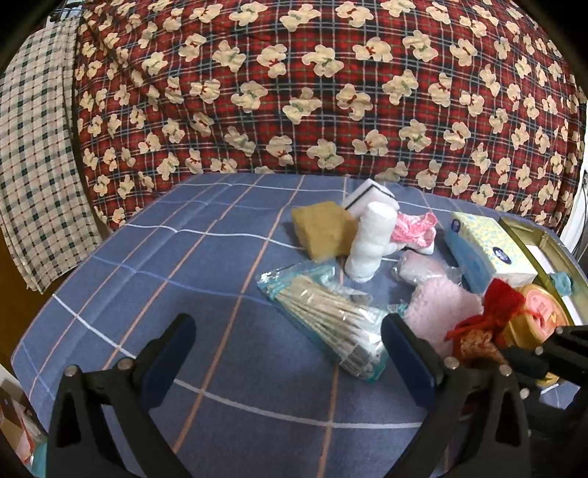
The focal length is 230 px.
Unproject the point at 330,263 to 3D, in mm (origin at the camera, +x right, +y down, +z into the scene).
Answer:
(46, 12, 237)

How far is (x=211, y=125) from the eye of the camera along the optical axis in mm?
433

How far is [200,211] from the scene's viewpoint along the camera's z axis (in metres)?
0.34

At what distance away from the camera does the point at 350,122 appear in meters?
0.38

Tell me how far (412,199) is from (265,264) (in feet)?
1.09

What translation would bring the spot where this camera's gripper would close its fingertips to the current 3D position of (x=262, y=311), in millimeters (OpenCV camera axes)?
(-21, 17, 56)

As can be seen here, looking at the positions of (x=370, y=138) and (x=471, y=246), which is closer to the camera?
(x=471, y=246)

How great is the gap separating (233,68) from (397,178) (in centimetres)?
42.7

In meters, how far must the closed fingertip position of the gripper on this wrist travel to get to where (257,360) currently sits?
0.05

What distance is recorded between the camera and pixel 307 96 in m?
0.36

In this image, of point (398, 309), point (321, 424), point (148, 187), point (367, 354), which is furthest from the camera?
point (148, 187)

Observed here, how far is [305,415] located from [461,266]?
0.25 meters

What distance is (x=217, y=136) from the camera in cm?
45.3

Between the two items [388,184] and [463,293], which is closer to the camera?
[463,293]

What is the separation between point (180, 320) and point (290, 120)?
0.42 m

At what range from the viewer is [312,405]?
123 millimetres

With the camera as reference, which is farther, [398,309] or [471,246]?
[471,246]

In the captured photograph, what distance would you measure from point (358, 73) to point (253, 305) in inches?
16.93

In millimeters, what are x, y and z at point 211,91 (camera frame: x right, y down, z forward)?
(-161, -339, 369)

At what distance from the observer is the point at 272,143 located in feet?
1.45

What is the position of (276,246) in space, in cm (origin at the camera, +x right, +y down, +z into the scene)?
(-1.3, -0.5, 26.0)

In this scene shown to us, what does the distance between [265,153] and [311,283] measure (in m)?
0.38

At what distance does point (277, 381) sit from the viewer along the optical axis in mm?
137

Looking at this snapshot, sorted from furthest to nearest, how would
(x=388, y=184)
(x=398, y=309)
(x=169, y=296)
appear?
(x=388, y=184) → (x=169, y=296) → (x=398, y=309)

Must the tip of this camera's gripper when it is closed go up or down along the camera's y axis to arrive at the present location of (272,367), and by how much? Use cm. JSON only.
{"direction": "down", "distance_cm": 4.9}

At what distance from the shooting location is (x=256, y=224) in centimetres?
30.2

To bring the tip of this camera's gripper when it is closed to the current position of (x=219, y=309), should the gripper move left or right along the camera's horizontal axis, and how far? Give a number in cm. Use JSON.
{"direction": "left", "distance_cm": 6.0}
